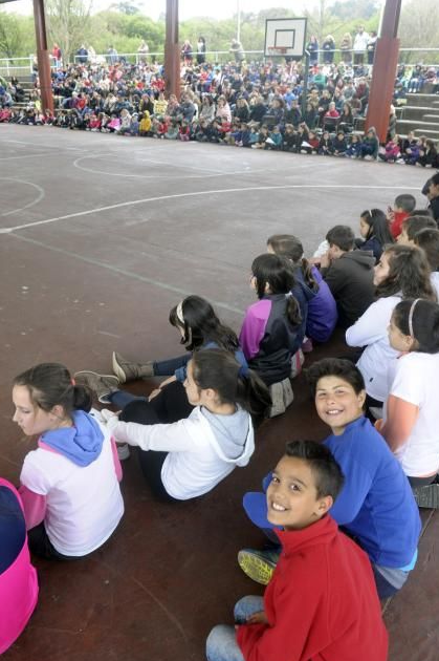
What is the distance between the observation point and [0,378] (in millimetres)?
3227

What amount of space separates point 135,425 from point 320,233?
4710mm

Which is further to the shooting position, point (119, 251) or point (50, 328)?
point (119, 251)

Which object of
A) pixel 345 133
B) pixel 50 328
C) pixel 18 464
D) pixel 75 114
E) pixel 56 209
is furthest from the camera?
pixel 75 114

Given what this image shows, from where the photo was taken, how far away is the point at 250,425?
6.90ft

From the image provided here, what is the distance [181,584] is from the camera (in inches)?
77.1

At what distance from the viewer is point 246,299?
450 centimetres

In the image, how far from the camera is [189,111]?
16300 mm

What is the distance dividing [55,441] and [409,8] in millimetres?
42658

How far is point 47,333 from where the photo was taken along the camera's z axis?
12.4 ft

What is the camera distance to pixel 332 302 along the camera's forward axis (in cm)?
358

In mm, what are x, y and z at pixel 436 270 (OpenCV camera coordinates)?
(1400, -390, 3404)

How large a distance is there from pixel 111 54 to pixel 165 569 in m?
28.4

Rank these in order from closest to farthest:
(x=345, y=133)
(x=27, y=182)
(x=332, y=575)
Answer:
(x=332, y=575), (x=27, y=182), (x=345, y=133)

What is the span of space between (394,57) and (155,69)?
1384 cm

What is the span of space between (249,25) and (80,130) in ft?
118

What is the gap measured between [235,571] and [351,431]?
29.8 inches

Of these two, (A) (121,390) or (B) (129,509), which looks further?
(A) (121,390)

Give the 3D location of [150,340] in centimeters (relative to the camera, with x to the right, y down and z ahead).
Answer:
(-50, 7, 375)

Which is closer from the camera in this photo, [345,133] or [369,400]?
[369,400]

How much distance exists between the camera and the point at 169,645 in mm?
1744

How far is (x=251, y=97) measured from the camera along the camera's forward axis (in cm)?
1666

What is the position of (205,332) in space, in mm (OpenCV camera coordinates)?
(-67, 7, 2569)
